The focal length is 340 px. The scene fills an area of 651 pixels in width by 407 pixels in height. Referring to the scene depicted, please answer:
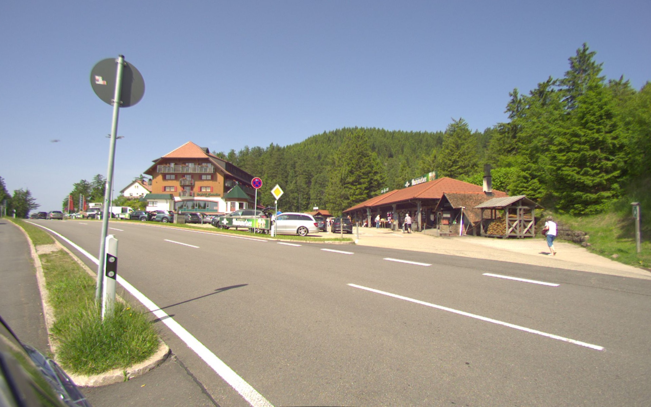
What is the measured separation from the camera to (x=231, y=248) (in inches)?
515

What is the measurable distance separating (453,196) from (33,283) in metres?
28.7

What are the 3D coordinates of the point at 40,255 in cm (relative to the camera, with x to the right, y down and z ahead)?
(-914, 167, 1105)

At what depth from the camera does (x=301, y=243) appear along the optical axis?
1533cm

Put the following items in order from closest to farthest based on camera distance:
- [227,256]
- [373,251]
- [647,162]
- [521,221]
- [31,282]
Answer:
[31,282]
[227,256]
[373,251]
[647,162]
[521,221]

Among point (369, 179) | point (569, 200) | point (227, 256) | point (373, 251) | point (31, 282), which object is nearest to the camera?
point (31, 282)

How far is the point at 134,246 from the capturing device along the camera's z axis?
1336 cm

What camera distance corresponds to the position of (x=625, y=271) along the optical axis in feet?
34.8

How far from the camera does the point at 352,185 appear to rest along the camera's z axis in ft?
245

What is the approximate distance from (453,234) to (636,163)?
12.4m

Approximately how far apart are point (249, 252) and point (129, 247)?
213 inches

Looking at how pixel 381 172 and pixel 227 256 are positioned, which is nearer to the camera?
pixel 227 256

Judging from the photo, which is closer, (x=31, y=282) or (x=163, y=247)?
(x=31, y=282)

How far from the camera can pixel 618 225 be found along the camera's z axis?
1780cm

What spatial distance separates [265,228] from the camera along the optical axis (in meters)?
18.3

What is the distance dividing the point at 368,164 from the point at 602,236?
58509 millimetres

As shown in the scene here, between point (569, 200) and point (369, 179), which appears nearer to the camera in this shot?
point (569, 200)

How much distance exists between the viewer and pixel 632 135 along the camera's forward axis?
20.0 metres

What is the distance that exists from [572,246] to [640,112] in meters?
9.50

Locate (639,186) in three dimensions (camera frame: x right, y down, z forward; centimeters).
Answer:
(1765, -86, 1873)

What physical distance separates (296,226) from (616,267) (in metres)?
15.0

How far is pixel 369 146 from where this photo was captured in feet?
248

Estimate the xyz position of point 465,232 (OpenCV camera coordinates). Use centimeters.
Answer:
(1224, 247, 2854)
